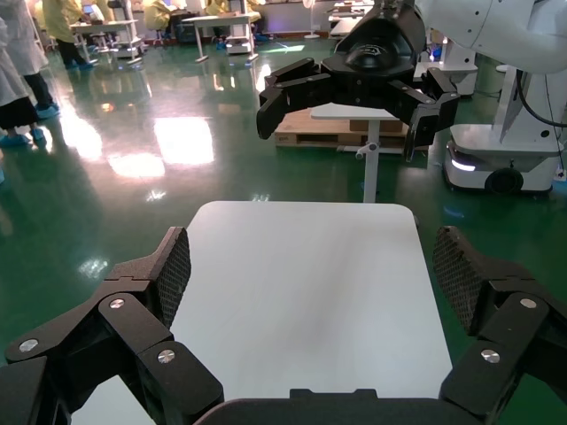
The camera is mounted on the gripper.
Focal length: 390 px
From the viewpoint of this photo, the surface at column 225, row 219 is 96.1 cm away.
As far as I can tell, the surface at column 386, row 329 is 67.7 cm from the camera.
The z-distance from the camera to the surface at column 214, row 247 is 86.8 cm.
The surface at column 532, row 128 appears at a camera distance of 191.2 cm.
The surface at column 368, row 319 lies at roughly 69.9 cm from the camera.
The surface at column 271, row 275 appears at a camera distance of 79.7 cm.
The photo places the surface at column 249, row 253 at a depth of 85.7 cm.
